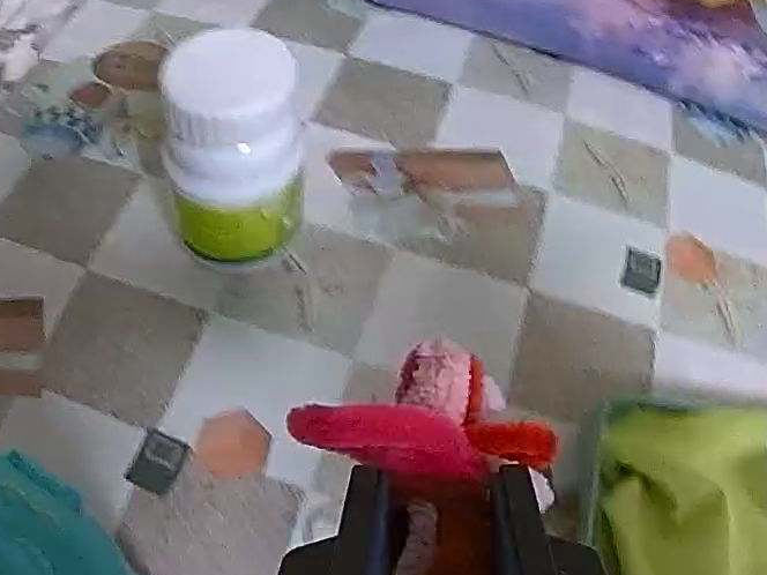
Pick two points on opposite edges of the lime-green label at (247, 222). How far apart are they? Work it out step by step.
True span ≈ 5.2 cm
Opposite edges: (180, 232), (300, 215)
Apparent span = √((300 − 180)² + (232 − 215)²) = 121 px
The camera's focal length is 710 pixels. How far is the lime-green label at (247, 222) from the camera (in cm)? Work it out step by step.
Depth = focal length × true span ÷ apparent span = 710 × 5.2 ÷ 121 = 30.5 cm
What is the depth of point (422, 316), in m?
0.316
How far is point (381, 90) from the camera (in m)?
0.385
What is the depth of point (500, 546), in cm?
10.1
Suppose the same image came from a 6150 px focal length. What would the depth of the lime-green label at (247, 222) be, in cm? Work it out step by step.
Depth = focal length × true span ÷ apparent span = 6150 × 5.2 ÷ 121 = 264.3 cm
